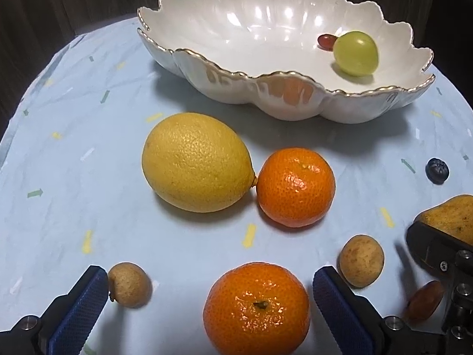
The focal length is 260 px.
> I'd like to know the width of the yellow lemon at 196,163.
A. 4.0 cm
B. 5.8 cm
B
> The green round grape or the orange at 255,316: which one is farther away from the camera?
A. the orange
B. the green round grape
B
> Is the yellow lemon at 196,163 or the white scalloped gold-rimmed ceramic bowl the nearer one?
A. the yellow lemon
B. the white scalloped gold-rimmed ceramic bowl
A
